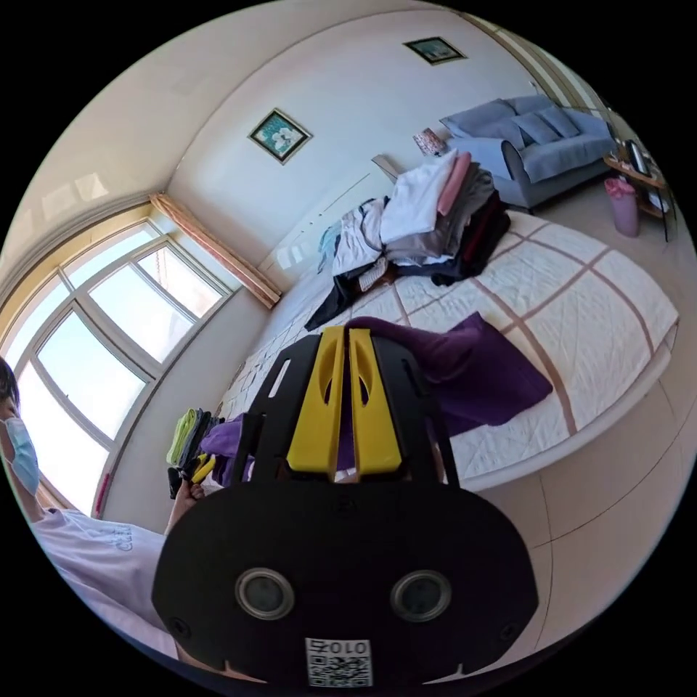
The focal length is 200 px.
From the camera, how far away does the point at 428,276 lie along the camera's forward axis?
0.46m

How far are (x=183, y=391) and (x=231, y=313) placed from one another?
0.88 metres

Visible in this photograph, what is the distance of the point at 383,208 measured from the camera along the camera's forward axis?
510 mm

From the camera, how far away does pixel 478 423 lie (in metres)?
0.21

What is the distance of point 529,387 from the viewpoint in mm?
173

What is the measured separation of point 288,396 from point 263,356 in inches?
46.16

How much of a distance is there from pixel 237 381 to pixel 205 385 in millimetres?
291

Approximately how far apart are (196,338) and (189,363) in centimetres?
23.0

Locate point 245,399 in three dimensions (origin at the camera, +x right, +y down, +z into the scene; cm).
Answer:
(-50.3, 21.1, 89.2)

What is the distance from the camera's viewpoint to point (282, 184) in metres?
1.49

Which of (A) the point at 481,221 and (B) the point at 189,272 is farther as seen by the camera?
(B) the point at 189,272

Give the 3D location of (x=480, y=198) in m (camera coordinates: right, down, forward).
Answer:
(0.271, -0.327, 0.294)

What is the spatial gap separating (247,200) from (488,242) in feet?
7.37

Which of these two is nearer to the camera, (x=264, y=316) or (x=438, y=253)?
(x=438, y=253)

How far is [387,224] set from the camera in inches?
17.19

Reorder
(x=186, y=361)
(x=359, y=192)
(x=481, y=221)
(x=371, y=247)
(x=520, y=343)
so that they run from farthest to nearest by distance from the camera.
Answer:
(x=359, y=192) > (x=186, y=361) > (x=371, y=247) > (x=481, y=221) > (x=520, y=343)

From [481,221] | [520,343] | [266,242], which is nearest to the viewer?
[520,343]

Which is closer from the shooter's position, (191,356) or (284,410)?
(284,410)

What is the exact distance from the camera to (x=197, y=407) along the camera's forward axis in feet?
3.76

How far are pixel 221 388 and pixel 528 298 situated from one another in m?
1.70

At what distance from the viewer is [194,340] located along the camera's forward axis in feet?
4.37

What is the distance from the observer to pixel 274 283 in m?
2.15

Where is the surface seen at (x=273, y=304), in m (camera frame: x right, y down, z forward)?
(-0.835, -0.555, 2.076)
